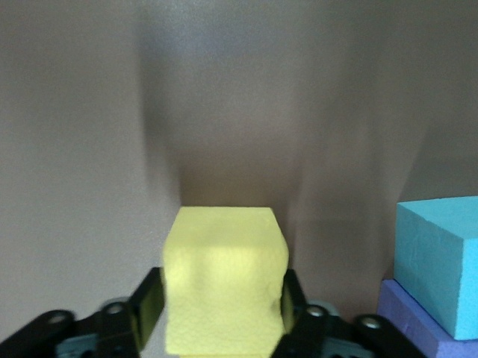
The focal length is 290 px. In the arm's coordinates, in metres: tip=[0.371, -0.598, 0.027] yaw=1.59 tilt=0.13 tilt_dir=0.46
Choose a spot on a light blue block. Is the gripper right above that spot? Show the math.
Light blue block: pixel (441, 261)
Where the gripper would land: (223, 291)
Offset right in the image: about 0.120 m
Offset up in the image: about 0.018 m
Image right, in the arm's axes = (cos(yaw), sin(yaw)) = (cos(1.59), sin(1.59)) = (-0.019, 1.000)
Image up, in the arm's axes = (-sin(yaw), cos(yaw)) = (-1.000, -0.019)
Move = offset right * image right + offset up * image up = 0.120 * (-0.019, 1.000) + 0.018 * (-1.000, -0.019) = (-0.020, 0.120) m
Goal = tip + move = (0.371, -0.598) + (-0.020, 0.120) = (0.351, -0.478) m
Length of the move = sqrt((-0.020)^2 + 0.120^2) = 0.122 m
Lined up (within 0.02 m)? 0.122 >= 0.02, so no
